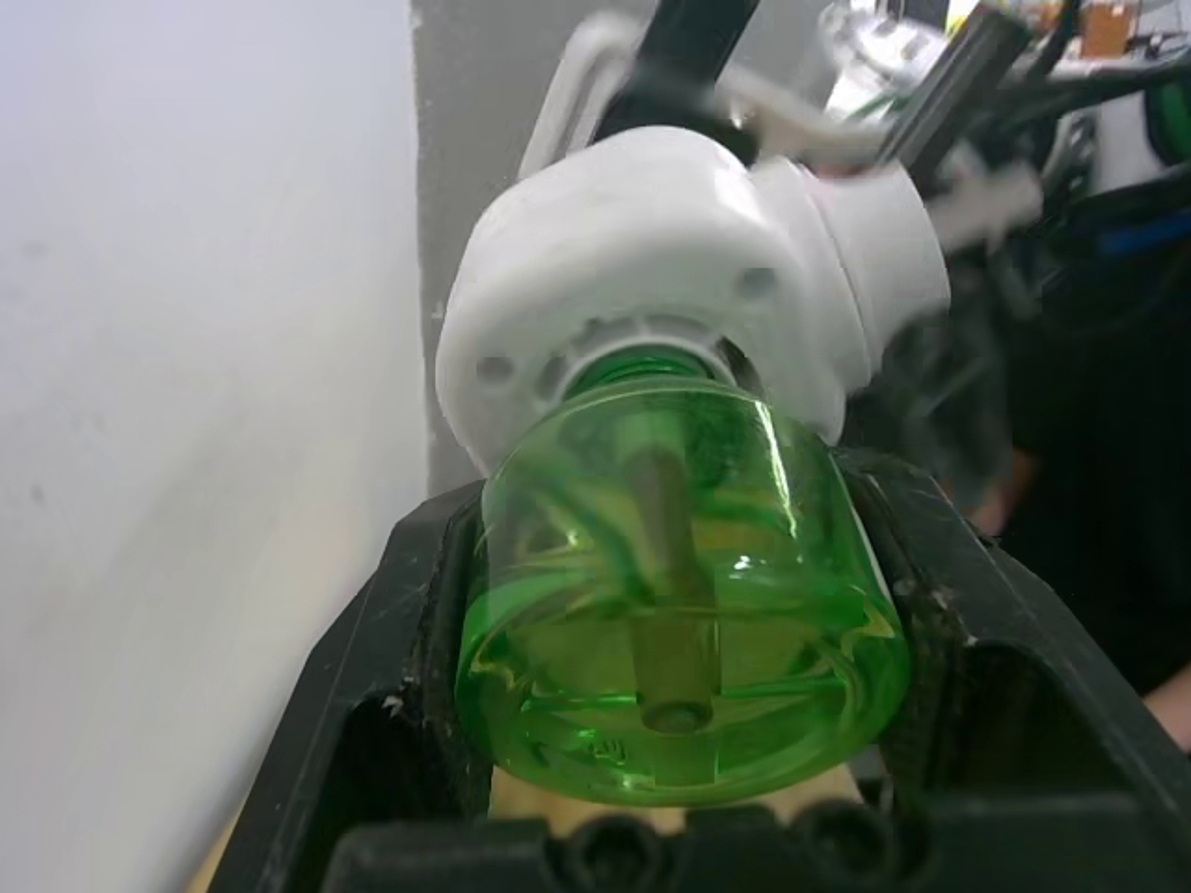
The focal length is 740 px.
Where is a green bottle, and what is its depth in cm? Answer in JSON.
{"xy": [683, 640], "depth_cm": 6.8}
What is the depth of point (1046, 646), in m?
0.062
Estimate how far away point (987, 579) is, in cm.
6.7
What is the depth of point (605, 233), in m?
0.088
